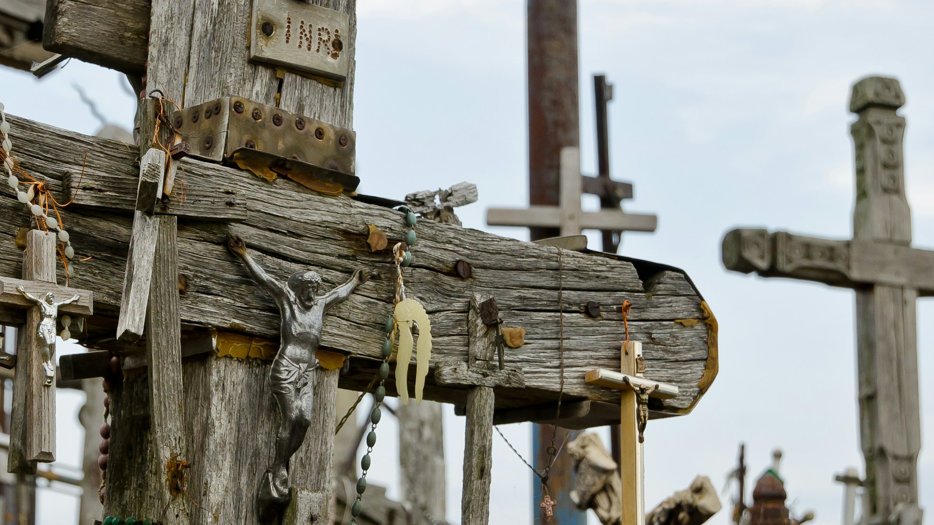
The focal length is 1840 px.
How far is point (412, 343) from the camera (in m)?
4.281
